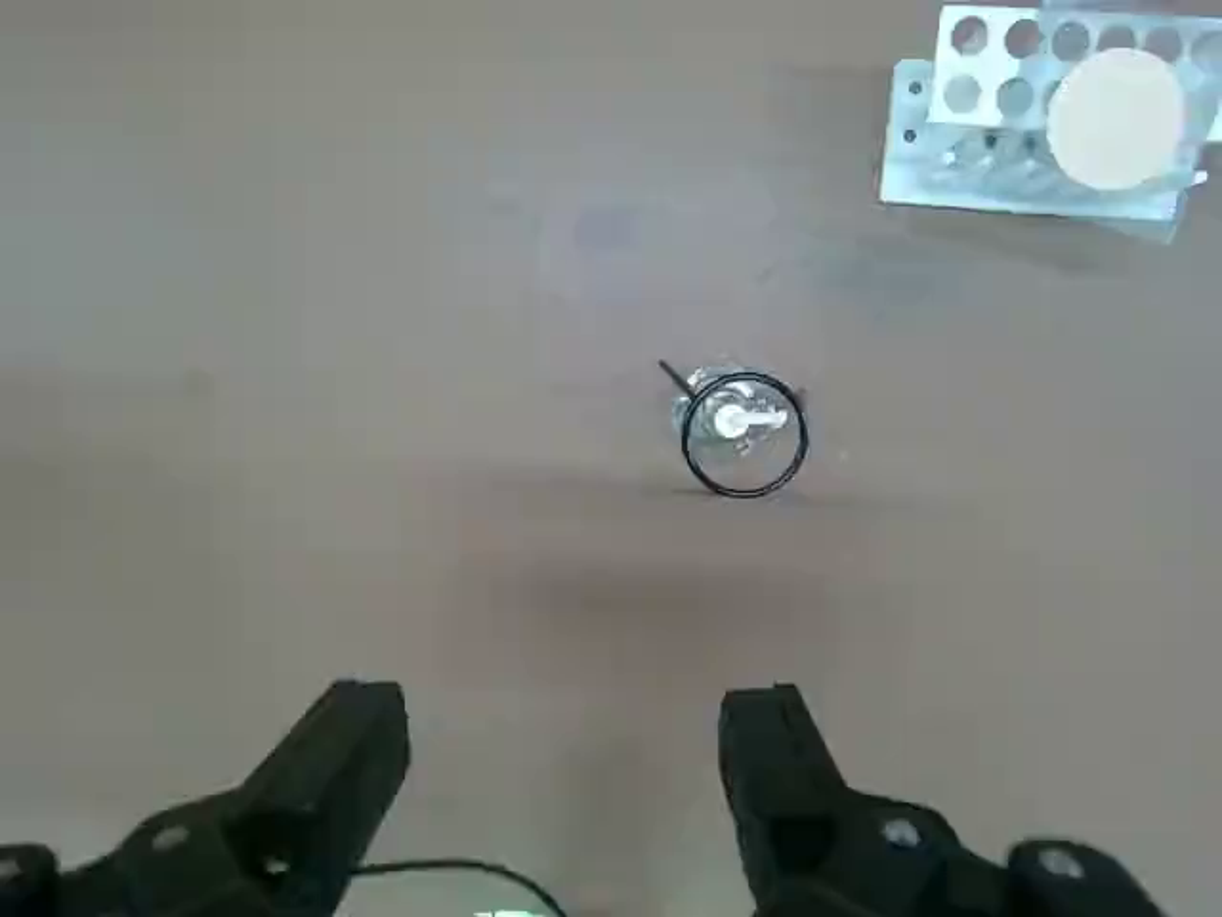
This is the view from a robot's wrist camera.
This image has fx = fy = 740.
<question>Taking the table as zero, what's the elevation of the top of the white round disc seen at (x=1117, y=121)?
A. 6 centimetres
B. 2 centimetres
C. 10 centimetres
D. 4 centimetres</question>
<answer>C</answer>
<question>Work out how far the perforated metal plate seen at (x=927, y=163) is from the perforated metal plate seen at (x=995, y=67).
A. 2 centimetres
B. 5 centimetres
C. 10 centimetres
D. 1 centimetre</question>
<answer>C</answer>
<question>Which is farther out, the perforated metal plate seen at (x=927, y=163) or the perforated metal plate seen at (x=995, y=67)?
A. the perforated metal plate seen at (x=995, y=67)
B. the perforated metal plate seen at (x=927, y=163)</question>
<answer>B</answer>
